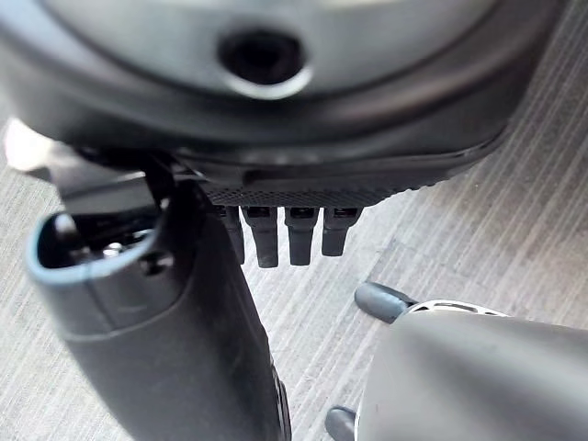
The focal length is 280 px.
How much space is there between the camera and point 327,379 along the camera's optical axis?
0.561 m

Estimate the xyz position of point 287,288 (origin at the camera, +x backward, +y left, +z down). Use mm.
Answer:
(-571, 12, 119)

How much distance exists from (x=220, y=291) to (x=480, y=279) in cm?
62.6

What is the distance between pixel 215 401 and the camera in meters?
0.073

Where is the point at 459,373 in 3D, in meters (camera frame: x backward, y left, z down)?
(-0.139, -0.084, 0.072)

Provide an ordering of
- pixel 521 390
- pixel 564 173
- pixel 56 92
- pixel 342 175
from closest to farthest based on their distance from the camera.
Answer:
pixel 56 92 < pixel 342 175 < pixel 521 390 < pixel 564 173

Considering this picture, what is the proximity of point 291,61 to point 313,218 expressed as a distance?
0.102 m

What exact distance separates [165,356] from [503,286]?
663 mm

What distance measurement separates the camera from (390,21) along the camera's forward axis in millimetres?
40

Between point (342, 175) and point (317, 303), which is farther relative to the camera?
point (317, 303)

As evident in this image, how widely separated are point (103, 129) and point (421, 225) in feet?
1.913

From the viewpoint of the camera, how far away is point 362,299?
0.527 m

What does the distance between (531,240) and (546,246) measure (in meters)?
0.028

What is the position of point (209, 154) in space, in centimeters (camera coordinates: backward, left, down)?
(-5.5, 1.7, -1.5)

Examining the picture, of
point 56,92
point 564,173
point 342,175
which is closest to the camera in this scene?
point 56,92

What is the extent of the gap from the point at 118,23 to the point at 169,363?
63 mm

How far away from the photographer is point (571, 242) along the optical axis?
0.531 meters

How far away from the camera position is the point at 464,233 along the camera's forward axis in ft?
1.803

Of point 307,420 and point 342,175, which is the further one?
point 307,420

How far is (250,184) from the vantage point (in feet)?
0.232

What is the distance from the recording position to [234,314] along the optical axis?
74 mm

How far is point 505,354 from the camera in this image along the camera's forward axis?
129mm

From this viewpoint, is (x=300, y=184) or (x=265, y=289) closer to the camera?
(x=300, y=184)
